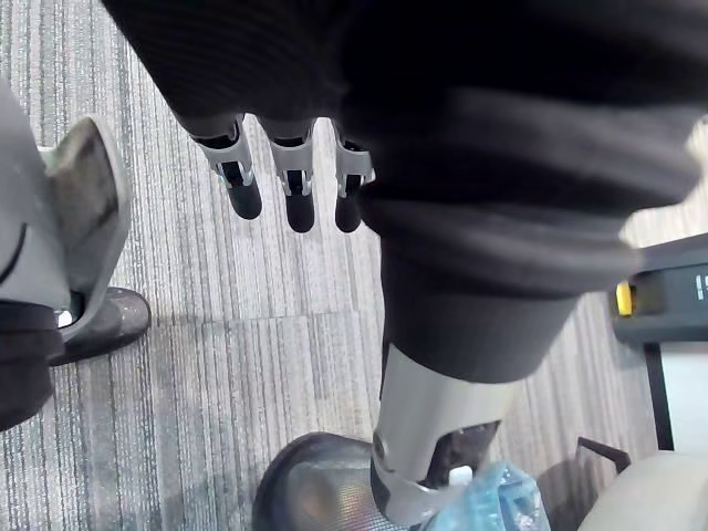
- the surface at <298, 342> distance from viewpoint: 18 in.
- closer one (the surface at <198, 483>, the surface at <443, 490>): The surface at <443, 490>.
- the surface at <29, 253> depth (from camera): 5 in.
